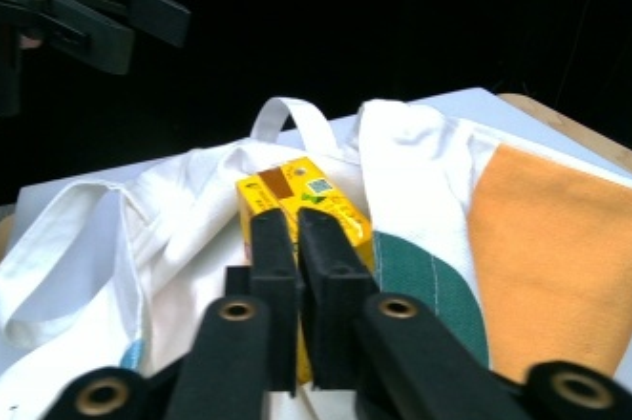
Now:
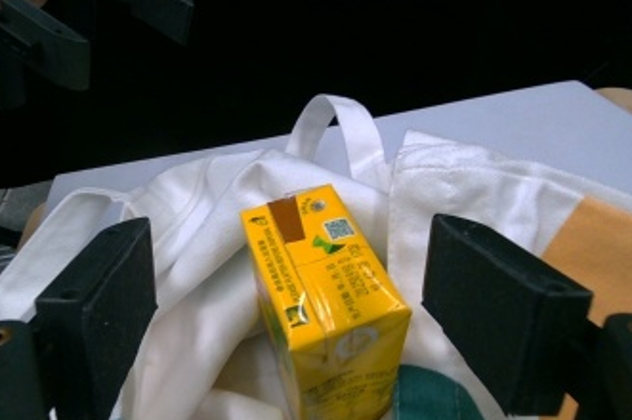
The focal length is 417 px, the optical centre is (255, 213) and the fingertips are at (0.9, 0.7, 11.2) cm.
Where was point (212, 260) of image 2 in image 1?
[204, 233]
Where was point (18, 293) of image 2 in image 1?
[18, 281]
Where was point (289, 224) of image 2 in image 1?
[279, 186]
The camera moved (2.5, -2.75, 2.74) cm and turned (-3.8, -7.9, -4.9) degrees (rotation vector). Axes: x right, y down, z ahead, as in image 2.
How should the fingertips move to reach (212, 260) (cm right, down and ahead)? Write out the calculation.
Same point in image 1: (204, 233)
Lens distortion: small
Corrected for the turn = (204, 233) rotated by (3.8, 7.9, 4.9) degrees = (261, 203)
Shift in y = 203 - 260 = -57 px
Pixels from centre = 203 - 213 = -10 px
Depth = (focal length * move down - pixels from centre * move ahead) / shift = (417 * (-2.75) - (-10) * 2.74) / (-57) = (-1146.75 - (-27.4)) / (-57) = -1119.35 / (-57) = 19.6 cm
Right of the camera = (x - centre x) * depth / focal length = (212 - 255) * 19.6 / 417 = -2.0 cm
Down from the camera = (y - centre y) * depth / focal length = (260 - 213) * 19.6 / 417 = 2.2 cm
From the fingertips = (right, down, depth) - fingertips = (-2.0, 2.2, 19.6) - (0.9, 0.7, 11.2) = (-2.9, 1.5, 8.4) cm
If I closed now, would that point be between the fingertips? no
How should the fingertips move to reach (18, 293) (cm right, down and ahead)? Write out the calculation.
Same point in image 1: (18, 281)
Lens distortion: small
Corrected for the turn = (18, 281) rotated by (3.8, 7.9, 4.9) degrees = (87, 233)
Shift in x = 87 - 18 = 69 px
Pixels from centre = 87 - 255 = -168 px
Depth = (focal length * move right - pixels from centre * move ahead) / shift = (417 * 2.5 - (-168) * 2.74) / 69 = (1042.5 - (-460.32)) / 69 = 1502.82 / 69 = 21.8 cm
Right of the camera ~ -12.6 cm
Down from the camera ~ 4.2 cm
From the fingertips = (right, down, depth) - fingertips = (-12.6, 4.2, 21.8) - (0.9, 0.7, 11.2) = (-13.5, 3.5, 10.6) cm
If I closed now, would that point be between the fingertips? no
